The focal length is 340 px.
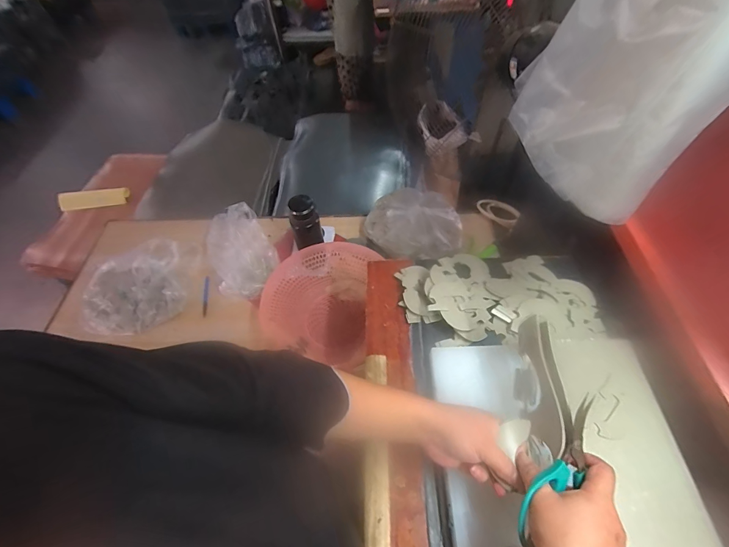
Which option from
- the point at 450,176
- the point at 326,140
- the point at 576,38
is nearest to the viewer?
the point at 576,38

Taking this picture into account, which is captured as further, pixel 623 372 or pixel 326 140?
pixel 326 140

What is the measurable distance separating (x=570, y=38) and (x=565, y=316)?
0.392m

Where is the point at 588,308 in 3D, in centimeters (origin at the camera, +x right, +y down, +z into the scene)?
(37.5, 5.9, 57.5)

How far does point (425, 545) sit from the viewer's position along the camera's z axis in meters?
0.413

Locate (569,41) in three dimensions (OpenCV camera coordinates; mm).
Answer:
(234, -264, 390)

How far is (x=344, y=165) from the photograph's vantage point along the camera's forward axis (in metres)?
1.571

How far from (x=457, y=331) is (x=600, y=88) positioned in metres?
0.352

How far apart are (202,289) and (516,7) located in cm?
138.9

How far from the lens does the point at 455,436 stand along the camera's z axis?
0.364 m

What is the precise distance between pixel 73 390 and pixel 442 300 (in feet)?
1.499

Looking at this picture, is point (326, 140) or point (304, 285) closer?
point (304, 285)

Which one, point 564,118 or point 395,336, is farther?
point 395,336

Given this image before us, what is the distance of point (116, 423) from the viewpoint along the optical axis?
210 mm

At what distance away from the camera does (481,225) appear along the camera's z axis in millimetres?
1043

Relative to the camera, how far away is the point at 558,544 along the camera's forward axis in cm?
28.1

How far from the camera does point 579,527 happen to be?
0.944 feet

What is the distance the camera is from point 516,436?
0.377 m

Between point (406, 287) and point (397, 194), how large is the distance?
484mm

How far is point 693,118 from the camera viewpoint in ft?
1.018

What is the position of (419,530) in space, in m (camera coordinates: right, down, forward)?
(0.068, 0.316, 0.421)

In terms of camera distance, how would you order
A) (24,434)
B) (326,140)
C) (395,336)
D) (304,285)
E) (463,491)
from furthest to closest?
1. (326,140)
2. (304,285)
3. (395,336)
4. (463,491)
5. (24,434)
